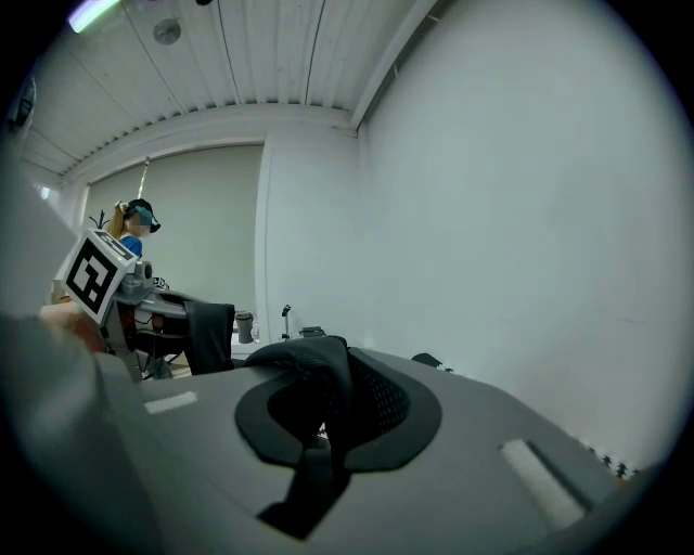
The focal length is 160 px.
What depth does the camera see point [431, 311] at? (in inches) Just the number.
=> 32.8
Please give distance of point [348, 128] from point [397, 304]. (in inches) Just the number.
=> 80.1
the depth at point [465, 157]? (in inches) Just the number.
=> 22.0
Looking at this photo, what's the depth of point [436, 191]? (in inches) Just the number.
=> 30.1
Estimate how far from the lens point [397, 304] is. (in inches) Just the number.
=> 45.2
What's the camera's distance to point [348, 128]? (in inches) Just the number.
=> 61.9
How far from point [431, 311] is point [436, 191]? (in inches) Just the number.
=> 25.9
